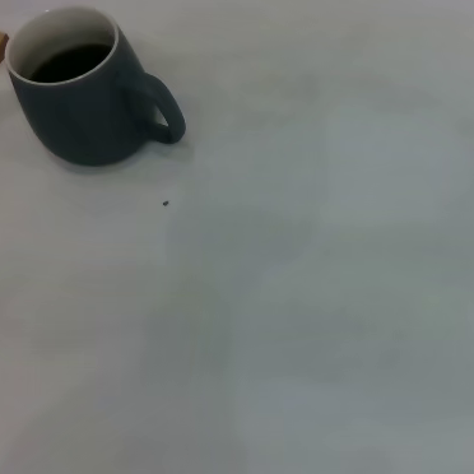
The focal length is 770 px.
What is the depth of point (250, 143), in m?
0.625
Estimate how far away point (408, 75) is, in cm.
65.6
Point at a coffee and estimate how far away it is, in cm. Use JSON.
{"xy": [66, 65], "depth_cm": 58.9}
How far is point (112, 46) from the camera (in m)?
0.583
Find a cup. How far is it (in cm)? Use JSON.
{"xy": [89, 100], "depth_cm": 55.8}
